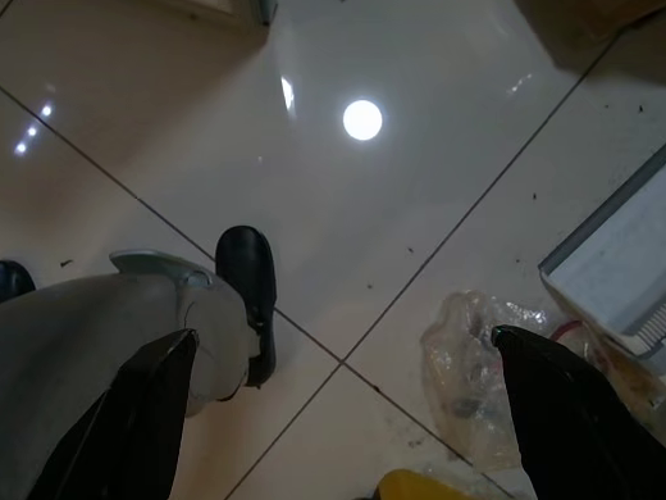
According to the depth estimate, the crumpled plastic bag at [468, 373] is 0.611 meters from the camera.
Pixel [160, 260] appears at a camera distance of 0.296 meters.
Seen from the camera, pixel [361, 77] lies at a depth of 0.593 meters.
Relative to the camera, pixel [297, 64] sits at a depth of 0.584 meters.
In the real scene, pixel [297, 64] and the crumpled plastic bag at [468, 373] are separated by 0.404 meters, point to point.
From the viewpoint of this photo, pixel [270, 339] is 0.610 meters away.
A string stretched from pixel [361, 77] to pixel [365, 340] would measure 0.305 meters.
